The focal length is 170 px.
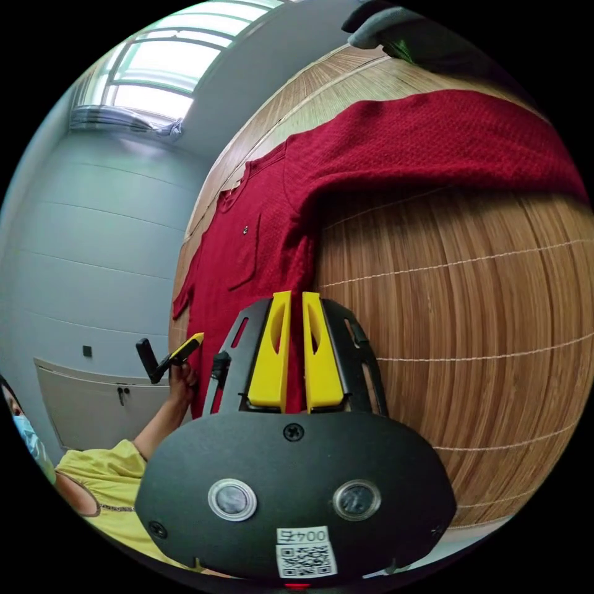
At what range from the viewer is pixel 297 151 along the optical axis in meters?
0.23

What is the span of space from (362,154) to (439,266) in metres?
0.15

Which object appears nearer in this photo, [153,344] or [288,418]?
[288,418]

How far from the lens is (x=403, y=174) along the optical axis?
9.8 cm

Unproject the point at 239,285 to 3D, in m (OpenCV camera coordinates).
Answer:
(-0.105, -0.028, 0.288)

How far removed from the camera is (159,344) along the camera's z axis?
1.30 m

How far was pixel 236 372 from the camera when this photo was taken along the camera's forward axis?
0.226 feet

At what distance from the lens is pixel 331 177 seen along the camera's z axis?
0.430 feet

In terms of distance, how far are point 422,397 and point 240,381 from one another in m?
0.12

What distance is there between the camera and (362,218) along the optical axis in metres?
0.15

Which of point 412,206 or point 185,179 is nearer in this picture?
point 412,206

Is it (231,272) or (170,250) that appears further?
(170,250)

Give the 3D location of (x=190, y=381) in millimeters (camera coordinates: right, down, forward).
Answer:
(-293, 214, 383)

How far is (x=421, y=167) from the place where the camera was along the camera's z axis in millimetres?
91

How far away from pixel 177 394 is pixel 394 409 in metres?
0.49

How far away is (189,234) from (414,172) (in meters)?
1.24

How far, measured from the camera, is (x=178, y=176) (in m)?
1.32

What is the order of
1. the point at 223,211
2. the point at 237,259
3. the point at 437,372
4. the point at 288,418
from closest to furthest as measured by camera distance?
the point at 288,418, the point at 437,372, the point at 237,259, the point at 223,211

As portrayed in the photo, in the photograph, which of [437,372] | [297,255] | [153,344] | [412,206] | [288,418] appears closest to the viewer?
[288,418]

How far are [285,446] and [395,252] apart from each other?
0.14 m

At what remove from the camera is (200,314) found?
446 mm

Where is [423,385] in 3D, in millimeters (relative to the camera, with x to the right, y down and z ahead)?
(88, 59, 96)

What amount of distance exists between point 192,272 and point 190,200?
59.17 inches
